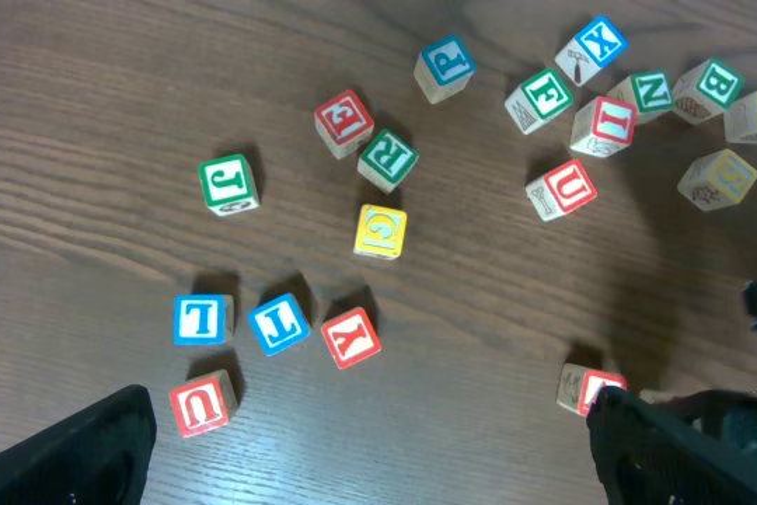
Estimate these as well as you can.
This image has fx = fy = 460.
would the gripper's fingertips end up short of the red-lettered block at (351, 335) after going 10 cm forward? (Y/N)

Y.

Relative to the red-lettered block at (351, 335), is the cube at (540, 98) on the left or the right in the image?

right

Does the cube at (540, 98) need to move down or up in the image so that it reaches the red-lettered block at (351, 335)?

down

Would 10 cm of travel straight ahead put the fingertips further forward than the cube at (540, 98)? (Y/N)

N.

